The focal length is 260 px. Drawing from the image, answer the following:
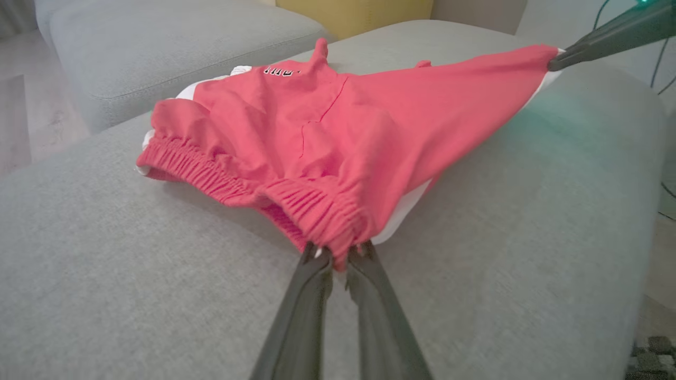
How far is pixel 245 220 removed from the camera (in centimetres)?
17.2

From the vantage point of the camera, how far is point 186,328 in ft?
0.429

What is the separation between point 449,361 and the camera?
0.421 ft

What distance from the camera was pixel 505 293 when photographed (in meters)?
0.151

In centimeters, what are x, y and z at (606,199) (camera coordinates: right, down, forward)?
(22.6, -0.2, 20.7)

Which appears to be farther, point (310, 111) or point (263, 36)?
point (263, 36)

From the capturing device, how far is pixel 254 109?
0.214 m

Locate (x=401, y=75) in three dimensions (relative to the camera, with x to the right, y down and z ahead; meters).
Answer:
(0.064, -0.128, 0.260)

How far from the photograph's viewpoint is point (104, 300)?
139 mm

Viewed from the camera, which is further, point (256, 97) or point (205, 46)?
point (205, 46)

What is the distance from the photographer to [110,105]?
16.51 inches

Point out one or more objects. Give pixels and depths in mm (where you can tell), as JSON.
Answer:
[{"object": "garment", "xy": [327, 137], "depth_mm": 189}, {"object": "yellow pillow", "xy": [358, 12]}]

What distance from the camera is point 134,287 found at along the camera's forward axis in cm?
14.4

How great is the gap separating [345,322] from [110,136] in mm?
297

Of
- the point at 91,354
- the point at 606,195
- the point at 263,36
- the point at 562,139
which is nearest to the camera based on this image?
the point at 91,354

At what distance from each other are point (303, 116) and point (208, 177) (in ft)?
0.333

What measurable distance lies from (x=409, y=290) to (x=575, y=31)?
1.067m

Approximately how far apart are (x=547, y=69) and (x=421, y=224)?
202 millimetres
